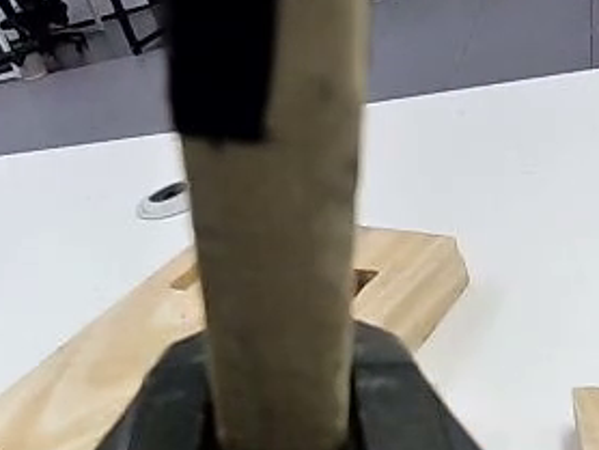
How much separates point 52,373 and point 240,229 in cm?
23.5

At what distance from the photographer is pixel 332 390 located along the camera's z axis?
0.06 meters

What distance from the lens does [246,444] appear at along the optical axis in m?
0.06

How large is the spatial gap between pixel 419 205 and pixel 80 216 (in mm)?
262

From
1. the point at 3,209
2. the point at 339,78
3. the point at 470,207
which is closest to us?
the point at 339,78

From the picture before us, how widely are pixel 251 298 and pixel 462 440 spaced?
2.7cm

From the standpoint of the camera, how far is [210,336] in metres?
0.06

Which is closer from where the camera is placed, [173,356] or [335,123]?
[335,123]

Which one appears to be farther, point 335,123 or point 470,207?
point 470,207

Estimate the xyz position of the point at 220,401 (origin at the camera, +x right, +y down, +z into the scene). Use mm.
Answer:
(-8, 17, 63)

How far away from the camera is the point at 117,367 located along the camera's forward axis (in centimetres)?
25.2

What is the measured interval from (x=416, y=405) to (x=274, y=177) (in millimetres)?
33

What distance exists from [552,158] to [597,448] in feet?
0.67

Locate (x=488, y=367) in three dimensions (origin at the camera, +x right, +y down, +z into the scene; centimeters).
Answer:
(7.0, 5.3, 24.0)

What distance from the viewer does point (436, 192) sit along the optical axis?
0.35m

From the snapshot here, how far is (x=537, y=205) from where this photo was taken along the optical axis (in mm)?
315

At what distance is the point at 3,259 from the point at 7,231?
1.90 inches

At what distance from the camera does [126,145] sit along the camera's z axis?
1.888 feet

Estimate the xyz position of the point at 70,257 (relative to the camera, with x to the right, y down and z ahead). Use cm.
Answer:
(-15.1, 2.2, 43.1)

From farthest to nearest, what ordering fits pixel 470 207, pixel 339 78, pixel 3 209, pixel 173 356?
pixel 3 209
pixel 470 207
pixel 173 356
pixel 339 78

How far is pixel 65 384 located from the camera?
0.25 metres

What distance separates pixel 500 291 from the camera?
0.892 feet
